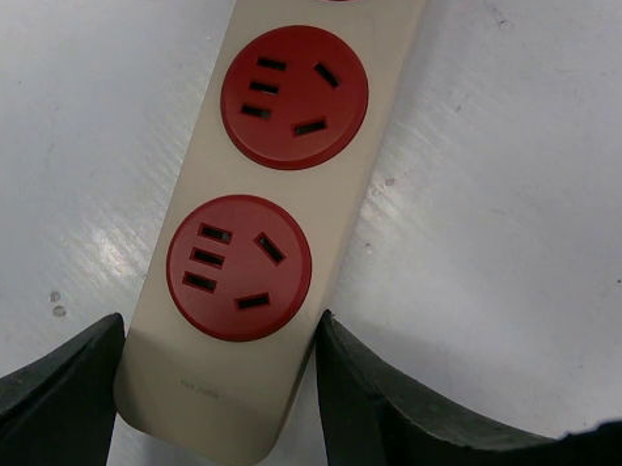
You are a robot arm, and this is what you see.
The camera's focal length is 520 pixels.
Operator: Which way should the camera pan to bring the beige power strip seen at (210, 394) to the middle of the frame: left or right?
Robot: left
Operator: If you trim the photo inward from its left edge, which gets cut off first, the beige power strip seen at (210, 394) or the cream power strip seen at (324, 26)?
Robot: the beige power strip
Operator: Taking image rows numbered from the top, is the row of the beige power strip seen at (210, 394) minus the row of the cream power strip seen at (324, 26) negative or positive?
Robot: positive
